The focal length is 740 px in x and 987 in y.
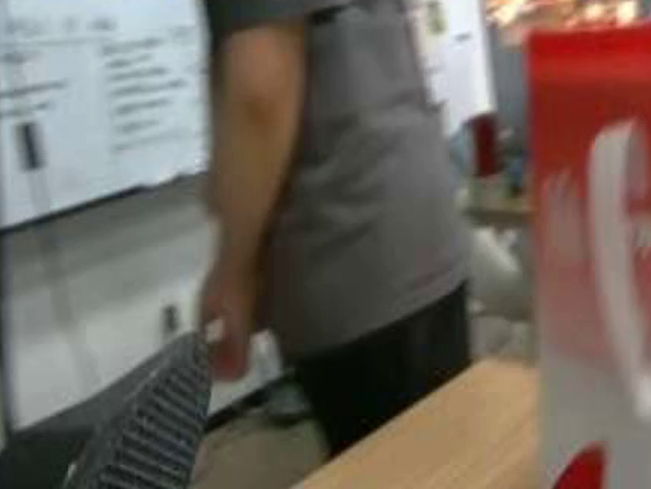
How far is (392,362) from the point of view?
910 mm

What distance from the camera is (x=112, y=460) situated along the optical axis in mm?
93

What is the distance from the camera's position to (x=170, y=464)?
0.351ft

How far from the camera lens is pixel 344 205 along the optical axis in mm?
883

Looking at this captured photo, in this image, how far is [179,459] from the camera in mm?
110

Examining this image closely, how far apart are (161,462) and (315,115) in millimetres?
782

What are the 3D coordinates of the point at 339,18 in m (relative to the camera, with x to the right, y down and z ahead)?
(0.022, -0.196, 0.864)

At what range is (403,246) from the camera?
897 millimetres

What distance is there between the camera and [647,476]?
0.41m

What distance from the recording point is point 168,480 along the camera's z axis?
4.21 inches

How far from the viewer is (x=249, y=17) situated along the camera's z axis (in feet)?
2.72

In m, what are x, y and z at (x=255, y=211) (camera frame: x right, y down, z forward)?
(-0.076, -0.029, 0.883)

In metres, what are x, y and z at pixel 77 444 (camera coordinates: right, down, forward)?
(-0.029, 0.018, 0.093)
